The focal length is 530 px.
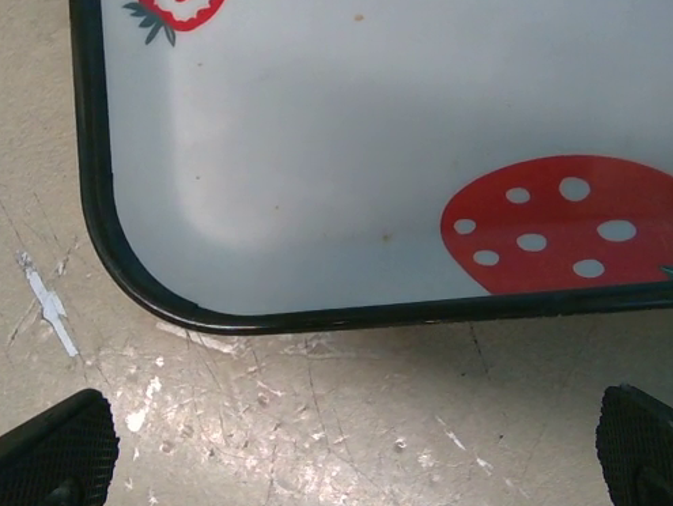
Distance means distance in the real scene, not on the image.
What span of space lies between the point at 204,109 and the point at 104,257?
52 mm

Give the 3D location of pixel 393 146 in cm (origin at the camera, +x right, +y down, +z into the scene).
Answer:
(1.6, -3.0, 14.9)

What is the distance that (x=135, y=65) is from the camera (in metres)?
0.159

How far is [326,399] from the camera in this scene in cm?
15.7

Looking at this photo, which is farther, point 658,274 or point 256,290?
point 256,290

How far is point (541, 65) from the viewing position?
0.468 feet

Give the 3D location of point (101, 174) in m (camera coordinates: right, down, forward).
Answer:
(-0.069, -0.023, 0.157)

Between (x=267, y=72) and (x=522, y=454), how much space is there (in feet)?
0.427

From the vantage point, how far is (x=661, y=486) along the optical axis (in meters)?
0.077

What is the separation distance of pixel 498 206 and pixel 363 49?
58 mm

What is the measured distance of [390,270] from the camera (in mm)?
149

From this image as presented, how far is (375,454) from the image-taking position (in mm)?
155

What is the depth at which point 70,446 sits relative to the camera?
0.084 meters

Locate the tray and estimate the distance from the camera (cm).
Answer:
(360,116), 15.0 cm

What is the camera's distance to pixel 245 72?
0.155 metres

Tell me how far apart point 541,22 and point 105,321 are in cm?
15.7

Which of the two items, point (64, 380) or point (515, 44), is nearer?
point (515, 44)

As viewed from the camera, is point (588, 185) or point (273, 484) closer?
point (588, 185)
